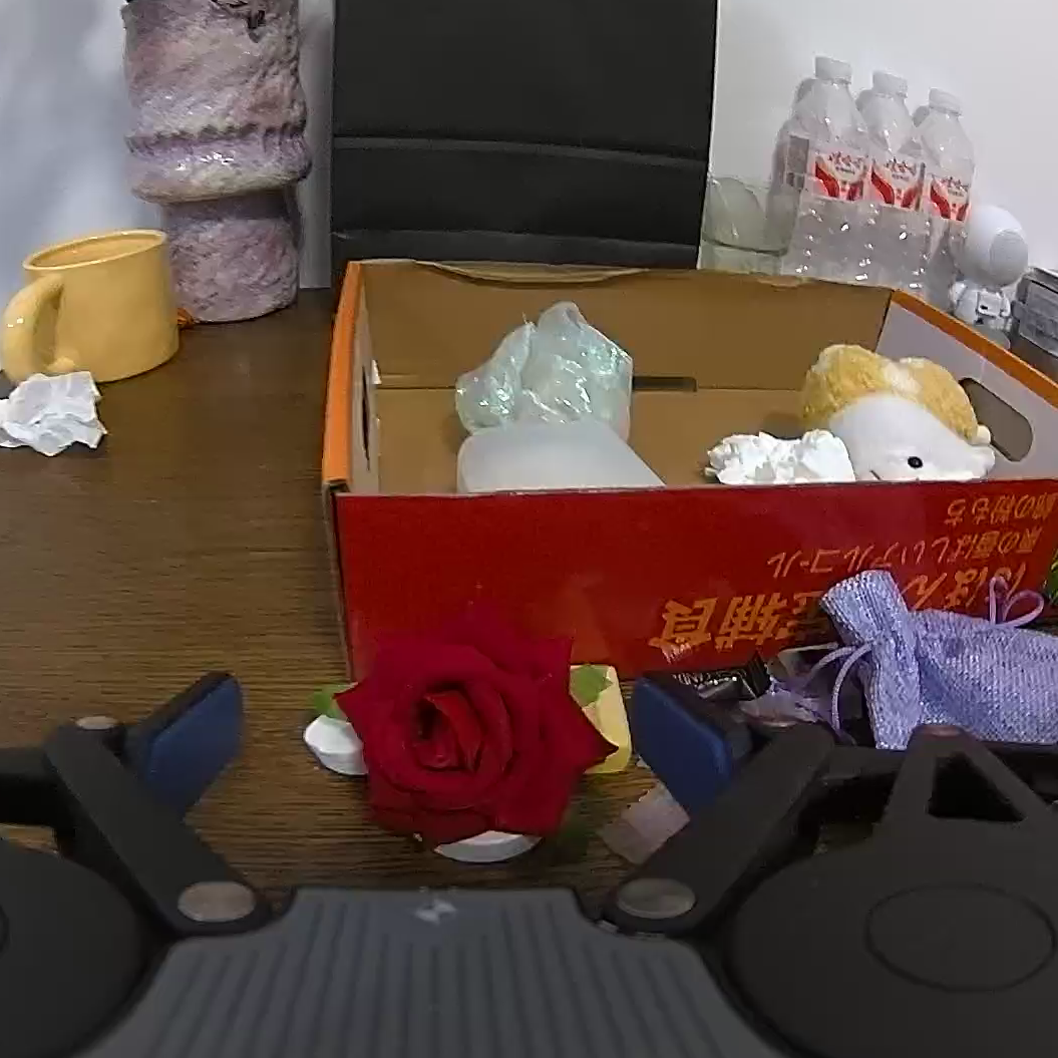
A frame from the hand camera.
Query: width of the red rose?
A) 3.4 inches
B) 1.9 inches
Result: B
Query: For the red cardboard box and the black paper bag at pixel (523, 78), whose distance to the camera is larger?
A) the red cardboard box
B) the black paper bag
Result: B
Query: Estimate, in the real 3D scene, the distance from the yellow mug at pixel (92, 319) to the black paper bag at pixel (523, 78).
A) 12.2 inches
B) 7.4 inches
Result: A
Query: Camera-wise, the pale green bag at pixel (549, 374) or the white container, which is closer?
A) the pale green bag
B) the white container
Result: B
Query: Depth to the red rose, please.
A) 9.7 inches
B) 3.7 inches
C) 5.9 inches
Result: C
